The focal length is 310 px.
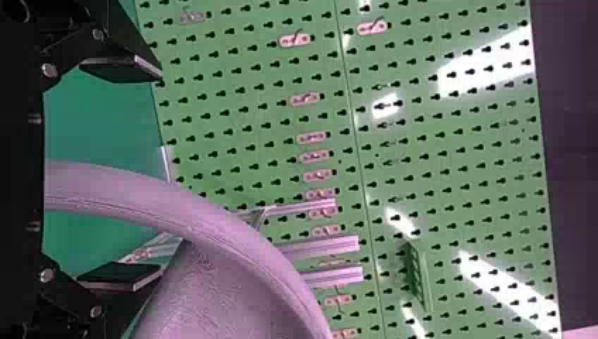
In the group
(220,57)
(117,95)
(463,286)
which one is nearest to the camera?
(117,95)

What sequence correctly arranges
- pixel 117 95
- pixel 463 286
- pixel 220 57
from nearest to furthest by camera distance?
pixel 117 95, pixel 220 57, pixel 463 286

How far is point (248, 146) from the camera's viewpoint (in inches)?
31.44

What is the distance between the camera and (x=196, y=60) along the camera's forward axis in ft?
2.573

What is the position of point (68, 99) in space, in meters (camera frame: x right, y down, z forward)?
(-0.367, -0.115, 0.481)

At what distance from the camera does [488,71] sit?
79.8cm

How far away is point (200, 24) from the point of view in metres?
0.769

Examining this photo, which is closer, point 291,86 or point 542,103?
point 291,86

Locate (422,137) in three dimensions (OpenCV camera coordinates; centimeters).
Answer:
(33.4, -9.1, 81.6)

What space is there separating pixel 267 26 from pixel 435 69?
0.452m

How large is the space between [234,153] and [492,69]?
2.361 ft

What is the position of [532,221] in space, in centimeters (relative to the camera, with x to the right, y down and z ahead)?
(64.8, 13.7, 83.4)

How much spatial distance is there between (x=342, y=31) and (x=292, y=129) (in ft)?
0.918

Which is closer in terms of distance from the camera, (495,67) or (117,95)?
(117,95)

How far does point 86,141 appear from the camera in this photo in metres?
0.506

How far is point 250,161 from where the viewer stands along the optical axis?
80.2 cm

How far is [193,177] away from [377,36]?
1.978 ft

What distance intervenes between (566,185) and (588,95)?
0.894 feet

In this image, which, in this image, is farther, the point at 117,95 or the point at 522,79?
the point at 522,79

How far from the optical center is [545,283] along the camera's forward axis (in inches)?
33.44

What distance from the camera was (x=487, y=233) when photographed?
833mm

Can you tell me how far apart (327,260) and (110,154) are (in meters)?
0.574

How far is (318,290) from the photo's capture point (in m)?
0.835
